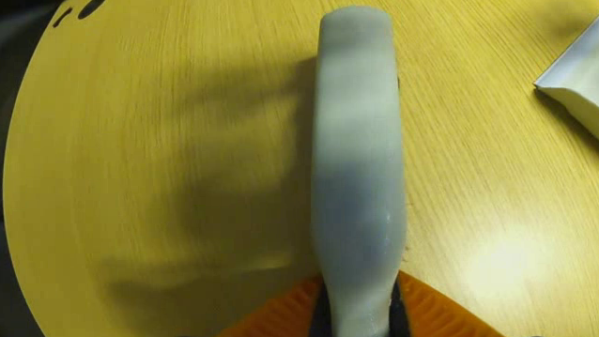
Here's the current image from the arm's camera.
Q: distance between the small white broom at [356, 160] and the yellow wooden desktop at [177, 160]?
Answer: ~0.119 m.
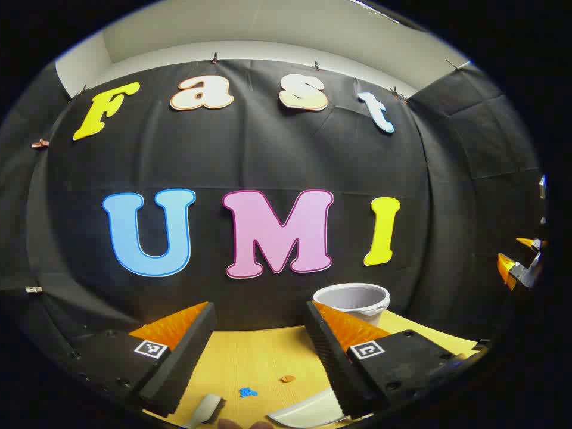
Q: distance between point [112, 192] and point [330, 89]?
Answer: ~0.926 m.
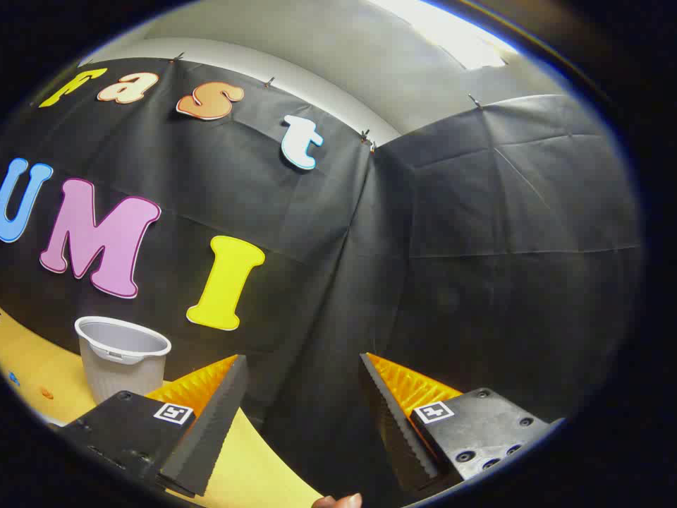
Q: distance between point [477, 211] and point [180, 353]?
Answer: ~1.077 m.
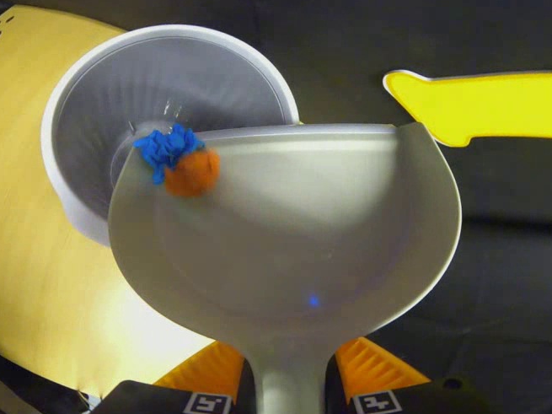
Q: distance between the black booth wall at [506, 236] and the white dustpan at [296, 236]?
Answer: ~0.559 m.
